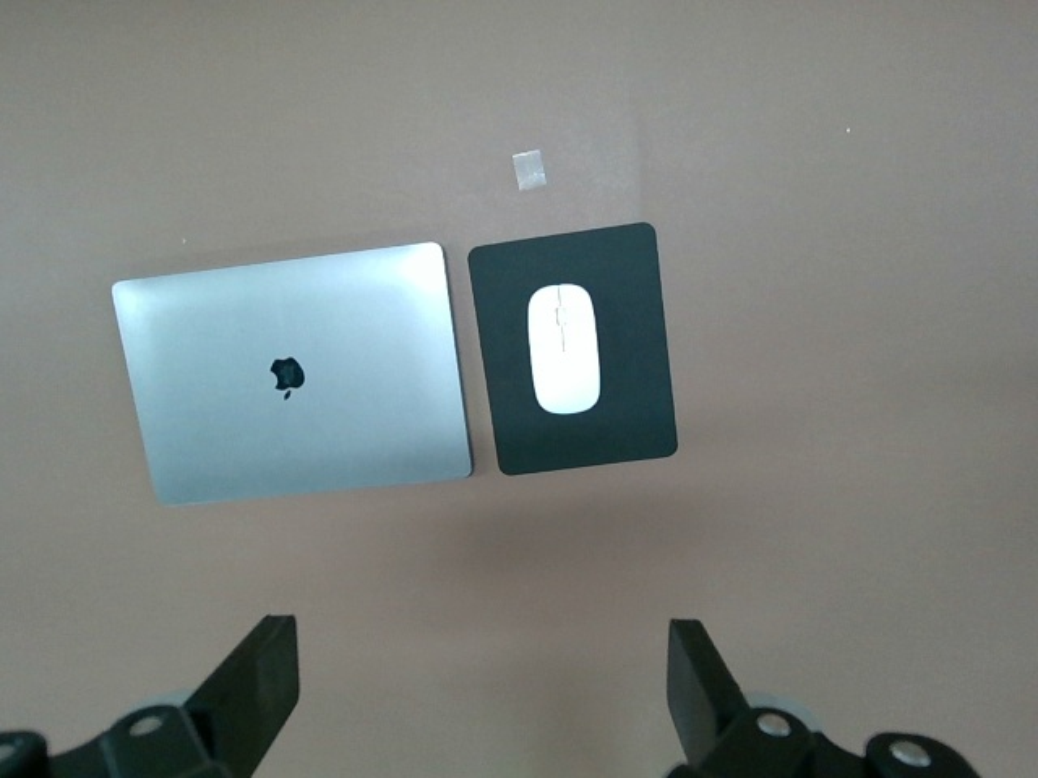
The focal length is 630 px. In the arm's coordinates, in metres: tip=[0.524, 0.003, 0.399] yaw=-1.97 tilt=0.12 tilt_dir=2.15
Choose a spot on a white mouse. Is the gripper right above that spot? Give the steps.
White mouse: pixel (560, 312)
Going straight down, the gripper lands at: (543, 379)
Offset right in the image ~ 0.016 m
Offset up in the image ~ 0.060 m
Image right, in the arm's axes = (cos(yaw), sin(yaw)) = (cos(-1.97), sin(-1.97)) = (-0.389, -0.921)
Image up, in the arm's axes = (-sin(yaw), cos(yaw)) = (0.921, -0.389)
Move = offset right * image right + offset up * image up = 0.016 * (-0.389, -0.921) + 0.060 * (0.921, -0.389) = (0.049, -0.038) m
Goal = tip + move = (0.524, 0.003) + (0.049, -0.038) = (0.573, -0.035) m
Length of the move = sqrt(0.049**2 + (-0.038)**2) = 0.062 m
Lined up (within 0.02 m)? 0.062 >= 0.02, so no
